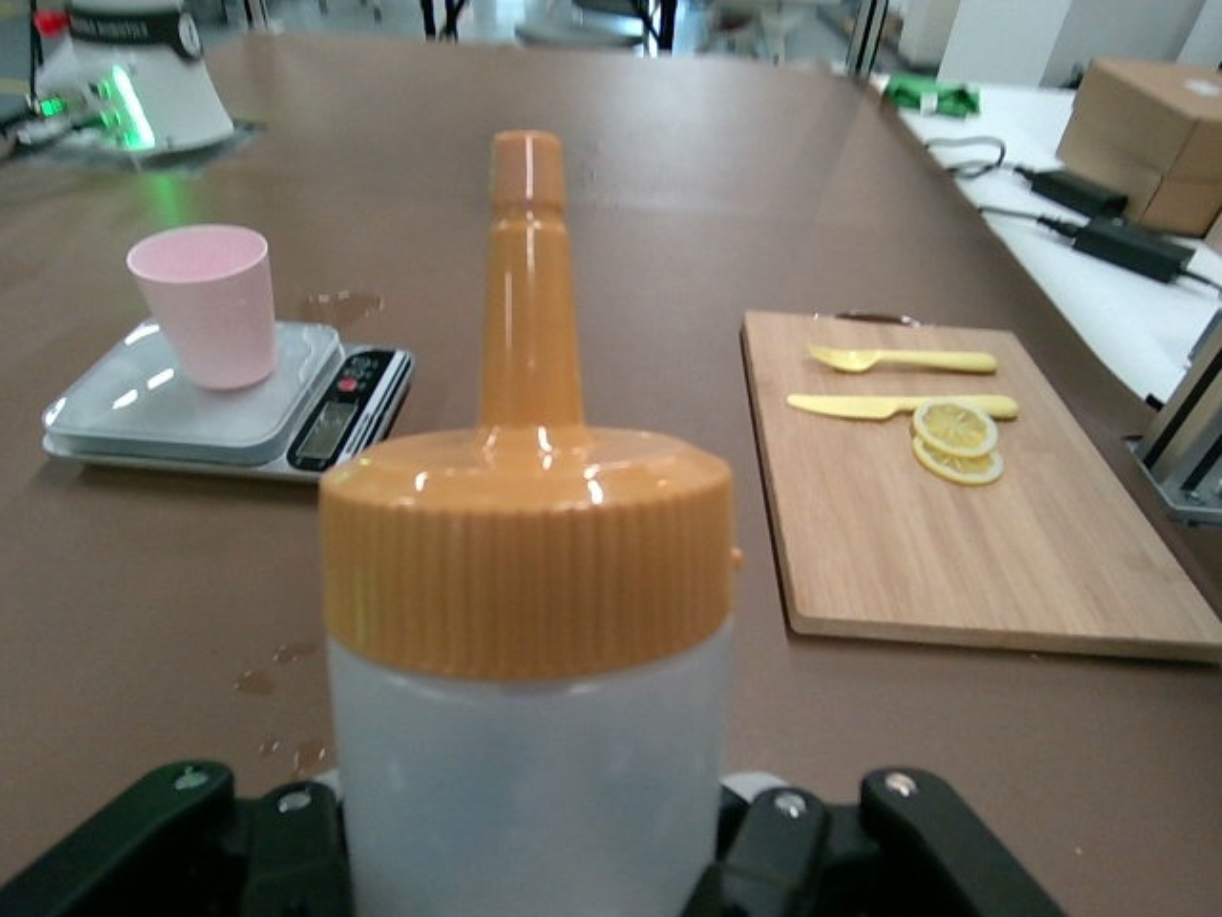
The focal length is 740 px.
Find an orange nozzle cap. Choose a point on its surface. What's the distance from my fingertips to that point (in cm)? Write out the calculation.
Where the fingertips would meet: pixel (567, 731), depth ≈ 16.4 cm
Orange nozzle cap: pixel (526, 631), depth ≈ 8.2 cm
Forward = object depth − fingertip depth = 8.2 − 16.4 = -8.2 cm
Right of the fingertips ≈ 0.1 cm
Down from the fingertips ≈ -4.1 cm
Straight-line distance = √(forward² + right² + down²) = √((-8.2)² + 0.1² + (-4.1)²) = 9.2 cm
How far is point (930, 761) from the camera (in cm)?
35.0
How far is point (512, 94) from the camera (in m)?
1.175
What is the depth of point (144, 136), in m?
0.848
